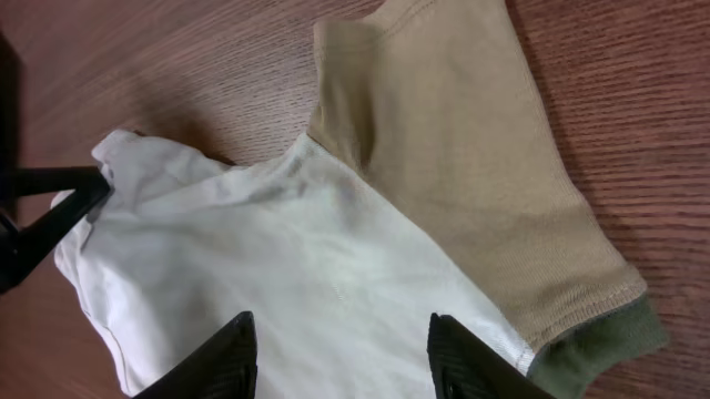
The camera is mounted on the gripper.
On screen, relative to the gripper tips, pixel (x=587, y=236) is higher.
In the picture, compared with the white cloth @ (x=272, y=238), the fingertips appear lower.
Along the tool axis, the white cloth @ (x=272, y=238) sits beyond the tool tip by 9 cm.
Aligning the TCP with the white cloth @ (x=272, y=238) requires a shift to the left.
